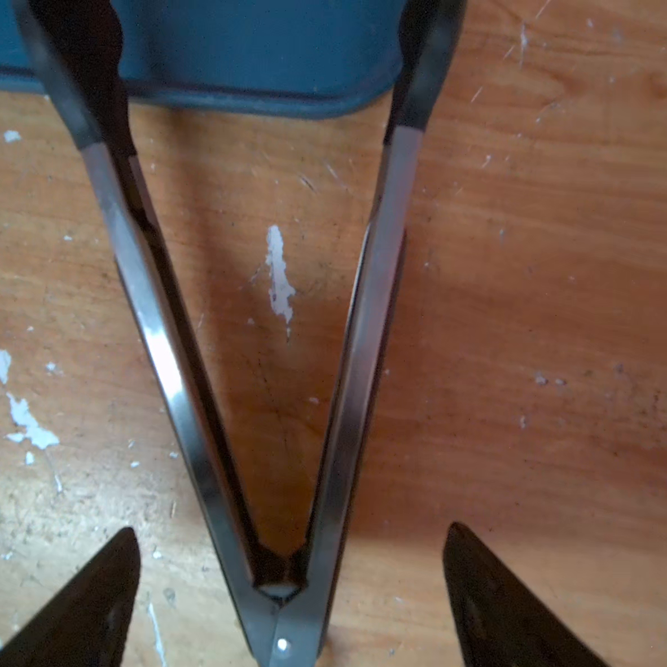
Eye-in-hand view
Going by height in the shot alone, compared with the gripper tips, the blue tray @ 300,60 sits higher.
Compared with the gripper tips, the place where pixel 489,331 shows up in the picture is higher.
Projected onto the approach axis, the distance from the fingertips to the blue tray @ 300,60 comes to 7.8 centimetres.
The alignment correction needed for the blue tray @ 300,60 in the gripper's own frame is 0.1 centimetres to the right and 10.5 centimetres up.
